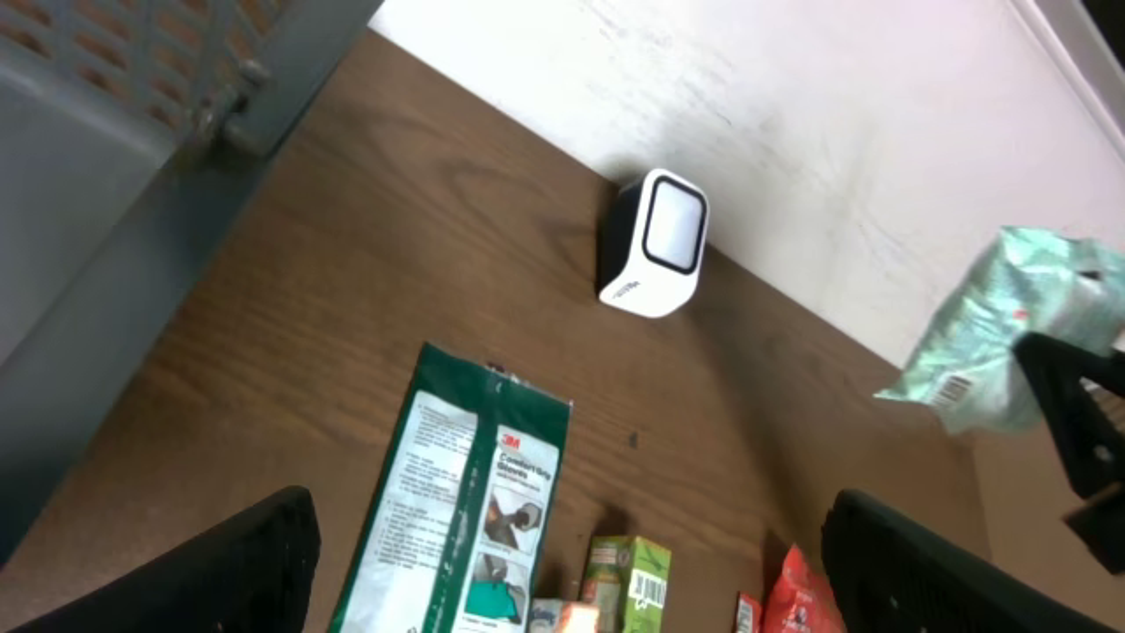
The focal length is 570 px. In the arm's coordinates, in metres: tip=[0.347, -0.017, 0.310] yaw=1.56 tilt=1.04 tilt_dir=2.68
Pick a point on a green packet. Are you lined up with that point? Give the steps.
Green packet: at (450, 542)
Going straight down, the gripper lands at: (238, 557)
Offset right in the picture ≈ 0.126 m
Offset up in the picture ≈ 0.012 m
Picture right, in the arm's axes = (cos(yaw), sin(yaw)) = (cos(1.56), sin(1.56)) = (0.011, 1.000)
Picture up, in the arm's axes = (-sin(yaw), cos(yaw)) = (-1.000, 0.011)
Move = offset right × picture right + offset up × picture up = 0.126 × (0.011, 1.000) + 0.012 × (-1.000, 0.011) = (-0.011, 0.126) m
Target = tip + move = (0.347, -0.017) + (-0.011, 0.126) = (0.336, 0.109) m
Length of the move = √((-0.011)² + 0.126²) = 0.126 m
Lined up (within 0.02 m)? 0.126 ≥ 0.02, so no
